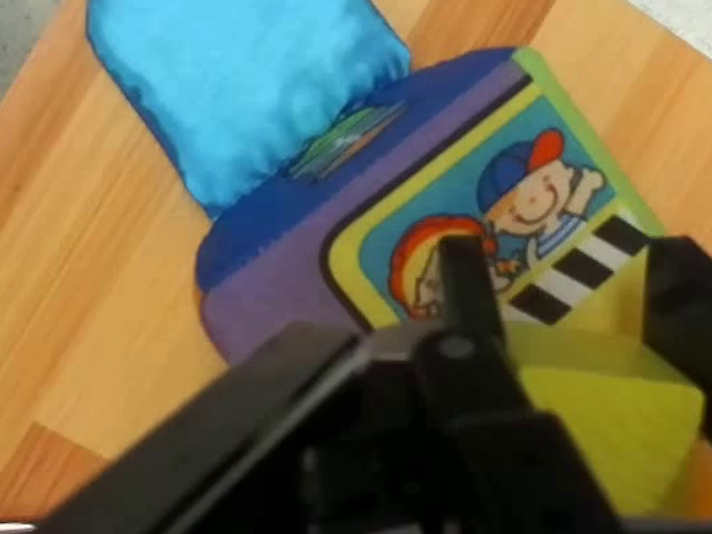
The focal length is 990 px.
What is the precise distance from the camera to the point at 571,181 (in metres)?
0.195

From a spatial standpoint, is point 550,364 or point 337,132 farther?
point 337,132

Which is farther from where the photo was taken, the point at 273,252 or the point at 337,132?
the point at 337,132

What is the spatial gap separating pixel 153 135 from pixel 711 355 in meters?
0.174

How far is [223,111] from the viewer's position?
252 millimetres

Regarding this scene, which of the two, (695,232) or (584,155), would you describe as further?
(695,232)

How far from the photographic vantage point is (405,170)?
7.63 inches

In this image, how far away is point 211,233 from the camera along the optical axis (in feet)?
0.817

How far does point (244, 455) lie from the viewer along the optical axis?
10.1 cm

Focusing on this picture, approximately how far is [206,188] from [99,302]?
4.5 centimetres

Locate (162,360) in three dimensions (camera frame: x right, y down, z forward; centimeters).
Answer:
(-5.2, 2.5, 27.6)

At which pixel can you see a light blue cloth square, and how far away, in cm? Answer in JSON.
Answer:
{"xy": [244, 42], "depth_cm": 25.2}

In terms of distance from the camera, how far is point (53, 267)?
265 mm

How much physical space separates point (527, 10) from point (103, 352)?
152 millimetres

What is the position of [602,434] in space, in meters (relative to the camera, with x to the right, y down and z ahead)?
(0.026, 0.017, 0.103)

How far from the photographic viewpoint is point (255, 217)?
0.223m

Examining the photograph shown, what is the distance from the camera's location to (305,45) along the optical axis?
256 millimetres

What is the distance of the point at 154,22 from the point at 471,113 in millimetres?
96
